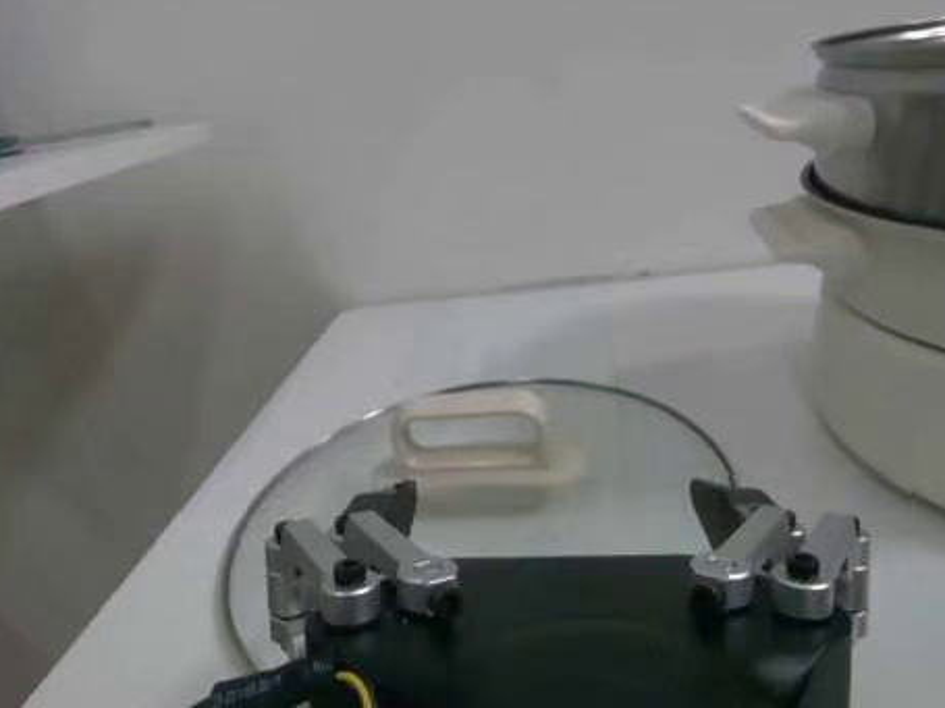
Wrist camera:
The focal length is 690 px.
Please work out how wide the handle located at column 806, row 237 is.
Approximately 2.9 cm.
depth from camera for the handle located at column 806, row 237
Around 33.7 cm.
